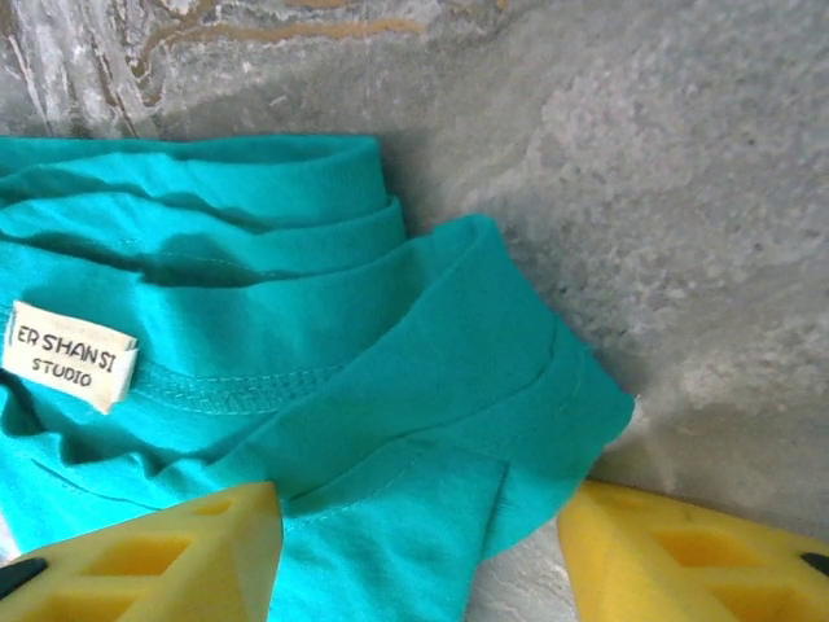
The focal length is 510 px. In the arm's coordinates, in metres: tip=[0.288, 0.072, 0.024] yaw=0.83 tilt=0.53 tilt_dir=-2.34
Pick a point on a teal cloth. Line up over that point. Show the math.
Teal cloth: at (341, 359)
Going straight down, the gripper lands at: (422, 503)
Offset right in the image ≈ -0.012 m
Offset up in the image ≈ 0.030 m
Image right, in the arm's axes = (cos(yaw), sin(yaw)) = (cos(0.83), sin(0.83)) = (0.675, 0.738)
Image up, in the arm's axes = (-sin(yaw), cos(yaw)) = (-0.738, 0.675)
Move = offset right * image right + offset up * image up = -0.012 * (0.675, 0.738) + 0.030 * (-0.738, 0.675) = (-0.030, 0.011) m
Target = tip + move = (0.288, 0.072) + (-0.030, 0.011) = (0.258, 0.083) m
Distance to move = sqrt((-0.030)^2 + 0.011^2) = 0.032 m
Already lined up (within 0.02 m)? 0.032 >= 0.02, so no
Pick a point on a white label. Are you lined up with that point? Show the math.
White label: at (82, 359)
Going straight down, the gripper lands at: (422, 503)
Offset right in the image ≈ -0.071 m
Offset up in the image ≈ 0.020 m
Image right, in the arm's axes = (cos(yaw), sin(yaw)) = (cos(0.83), sin(0.83)) = (0.675, 0.738)
Image up, in the arm's axes = (-sin(yaw), cos(yaw)) = (-0.738, 0.675)
Move = offset right * image right + offset up * image up = -0.071 * (0.675, 0.738) + 0.020 * (-0.738, 0.675) = (-0.063, -0.039) m
Target = tip + move = (0.288, 0.072) + (-0.063, -0.039) = (0.225, 0.033) m
Distance to move = sqrt((-0.063)^2 + (-0.039)^2) = 0.074 m
Lined up (within 0.02 m)? 0.074 >= 0.02, so no
